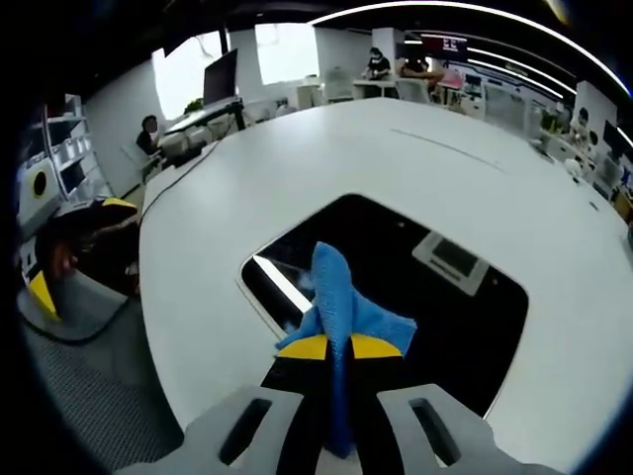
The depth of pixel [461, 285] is 14.3cm.
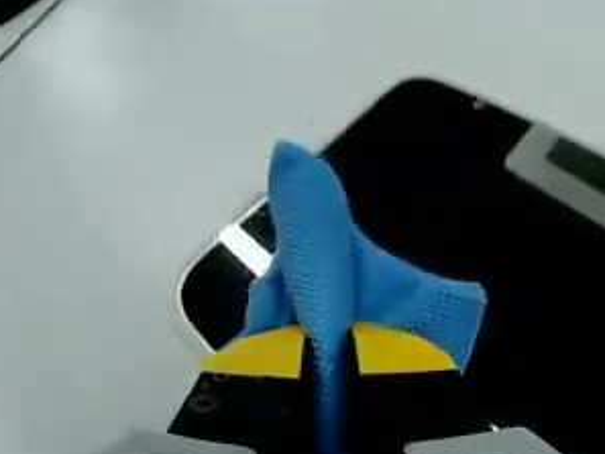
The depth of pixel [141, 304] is 16.4cm.
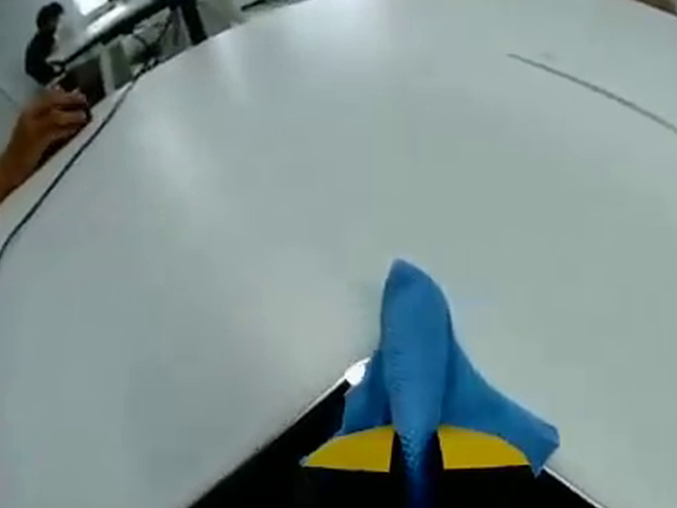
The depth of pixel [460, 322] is 15.6cm.
